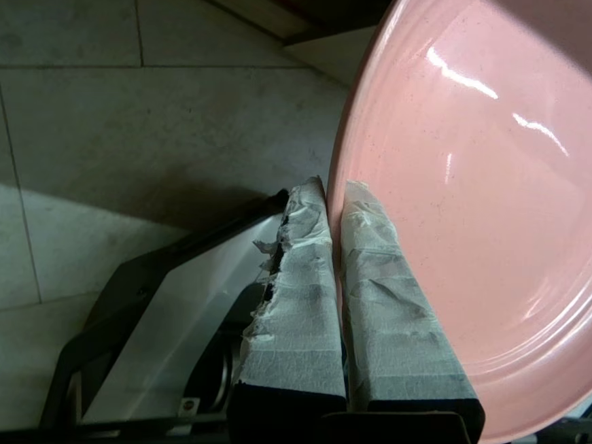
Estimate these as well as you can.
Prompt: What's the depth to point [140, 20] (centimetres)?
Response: About 61.9 cm.

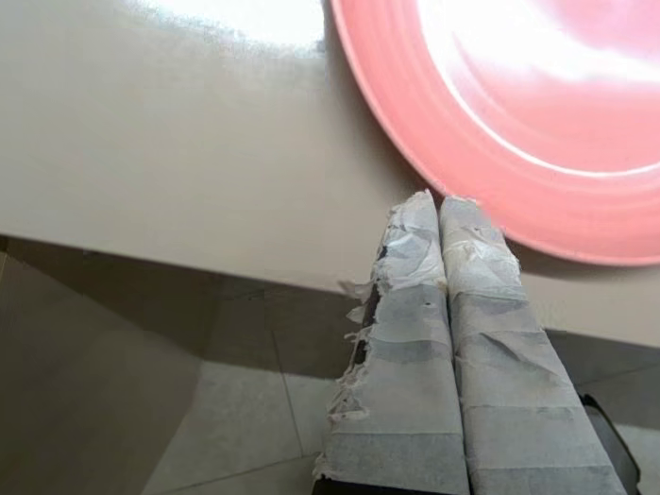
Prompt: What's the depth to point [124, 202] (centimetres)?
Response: About 21.0 cm.

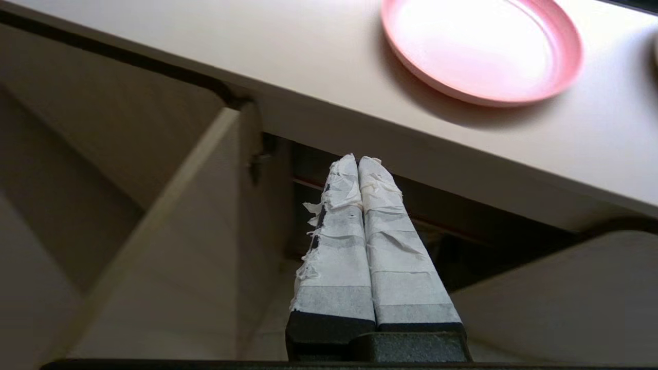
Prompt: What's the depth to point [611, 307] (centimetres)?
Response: About 49.3 cm.

